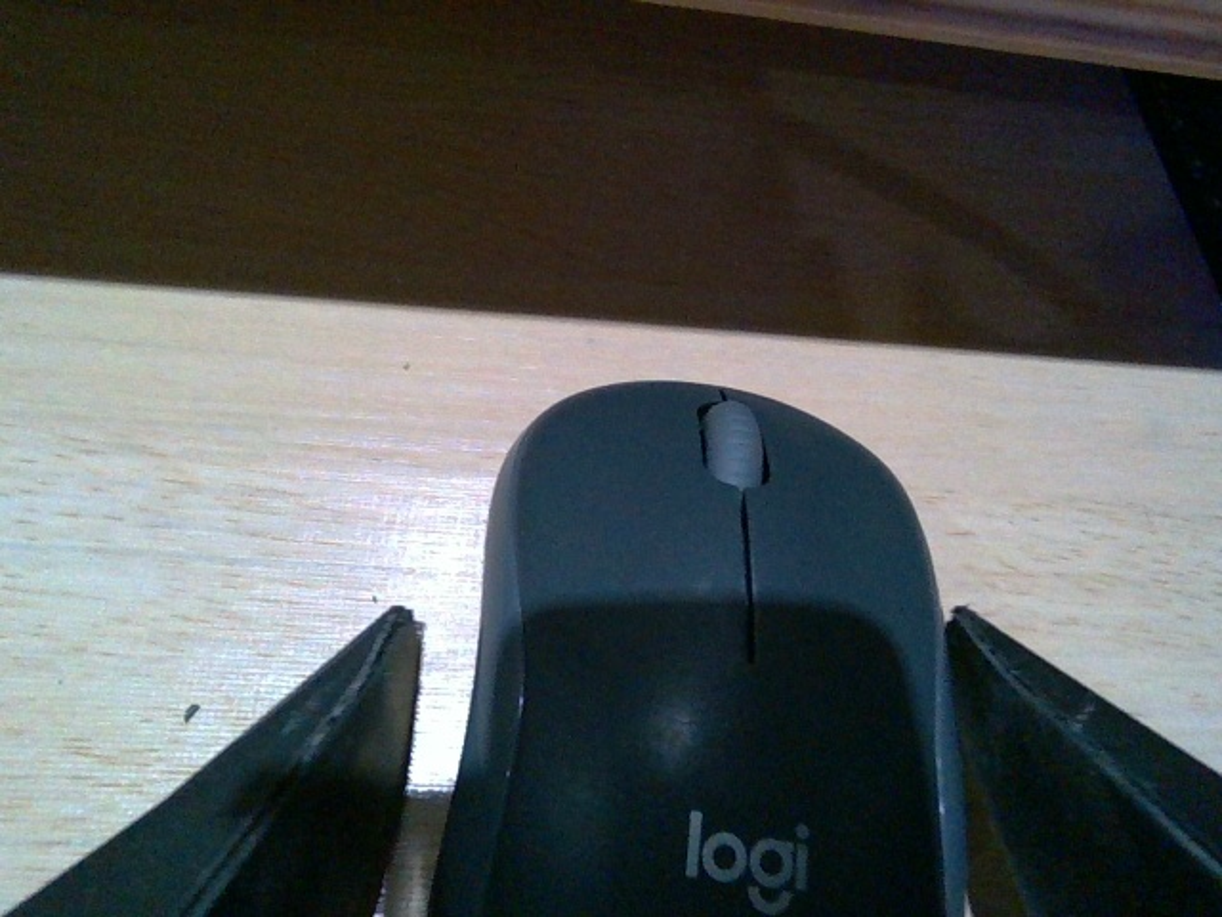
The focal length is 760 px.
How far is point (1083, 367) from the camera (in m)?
0.145
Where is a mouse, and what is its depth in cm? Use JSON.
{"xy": [711, 726], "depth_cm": 7.9}
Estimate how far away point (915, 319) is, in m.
0.146
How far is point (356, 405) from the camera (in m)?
0.123
